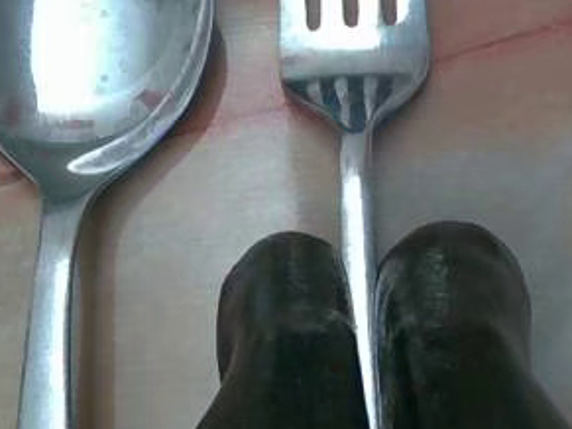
### Find the difference in distance from the camera, the spot at pixel (498, 166) versus the spot at pixel (429, 264).
2.1 cm.

### If I drew a straight line from the spot at pixel (498, 166) to the spot at pixel (244, 174), how long would it be?
3.5 cm.

### Quick sanity check: the spot at pixel (498, 130) more than 20 cm out from the camera?
No.

### If I'm looking through this camera, how far away is the spot at pixel (73, 124)?
11.0 cm.

### dist the spot at pixel (57, 426) to the spot at pixel (10, 50)?
5.3 cm.

